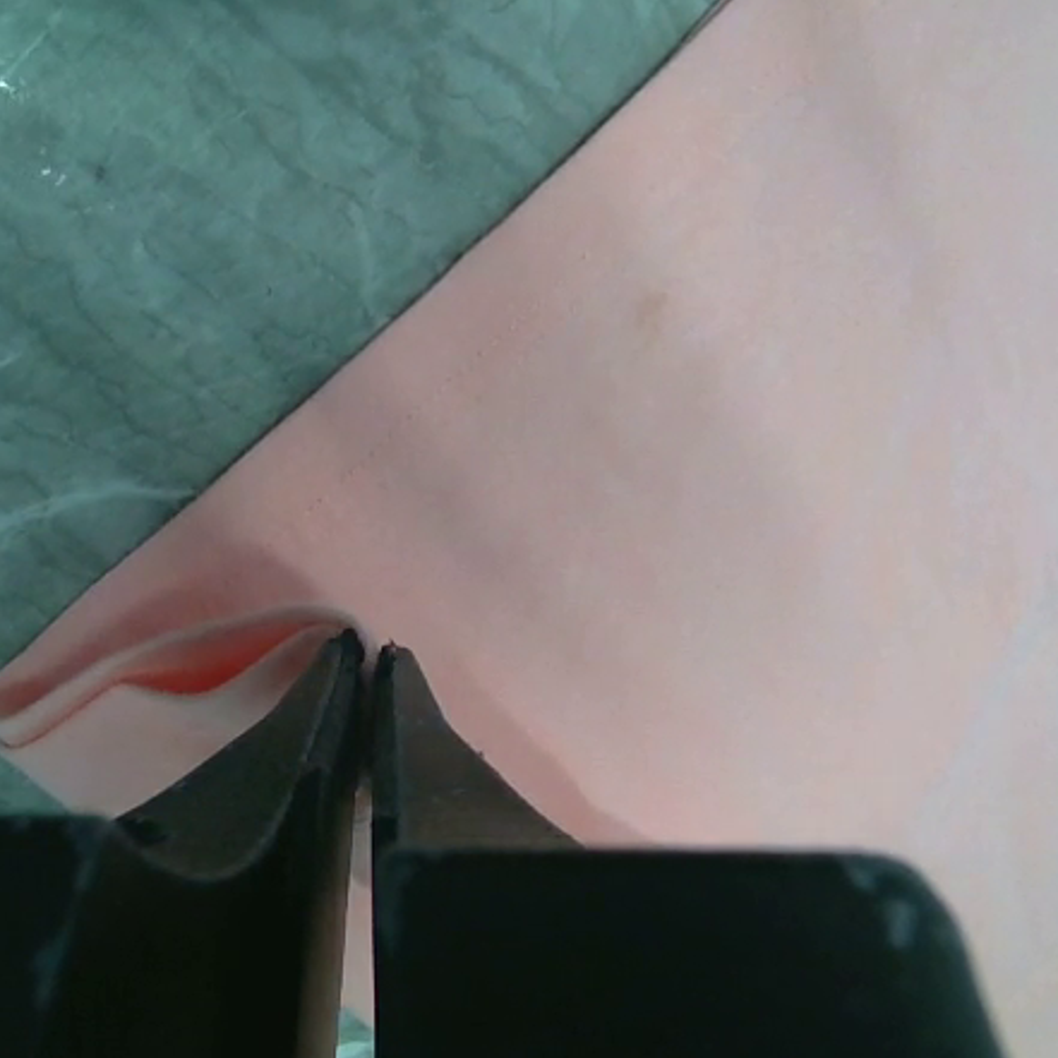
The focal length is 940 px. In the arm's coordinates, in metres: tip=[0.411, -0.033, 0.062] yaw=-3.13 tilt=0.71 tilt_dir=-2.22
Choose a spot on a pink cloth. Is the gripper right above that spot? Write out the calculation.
Pink cloth: pixel (752, 493)
Going straight down, the gripper lands at: (270, 569)
Error right in the picture: about 0.128 m
Error up in the picture: about 0.002 m
Picture right, in the arm's axes = (cos(yaw), sin(yaw)) = (cos(-3.13), sin(-3.13)) = (-1.000, -0.012)
Picture up, in the arm's axes = (-sin(yaw), cos(yaw)) = (0.012, -1.000)
Move = error right * picture right + error up * picture up = 0.128 * (-1.000, -0.012) + 0.002 * (0.012, -1.000) = (-0.128, -0.004) m
New position = tip + move = (0.411, -0.033) + (-0.128, -0.004) = (0.283, -0.037) m
Length of the move = sqrt((-0.128)^2 + (-0.004)^2) = 0.128 m
Lined up (within 0.02 m)? 0.128 >= 0.02, so no
